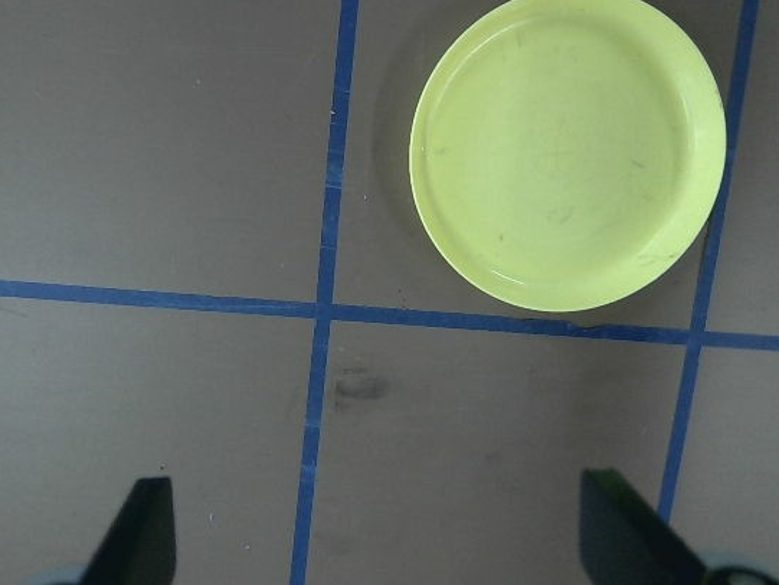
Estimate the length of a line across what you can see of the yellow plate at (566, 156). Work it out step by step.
Real size: about 18.3 cm
Edge pixels: (411, 149), (725, 149)
Size in pixels = 725 - 411 = 314 px
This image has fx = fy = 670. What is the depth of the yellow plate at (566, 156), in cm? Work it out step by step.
Distance = focal length * real size / size in pixels = 670 * 18.3 / 314 = 39.0 cm
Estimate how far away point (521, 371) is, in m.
0.42
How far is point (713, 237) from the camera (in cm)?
40.9
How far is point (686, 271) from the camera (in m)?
0.41
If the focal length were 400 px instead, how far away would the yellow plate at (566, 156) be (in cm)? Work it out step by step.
Distance = focal length * real size / size in pixels = 400 * 18.3 / 314 = 23.3 cm
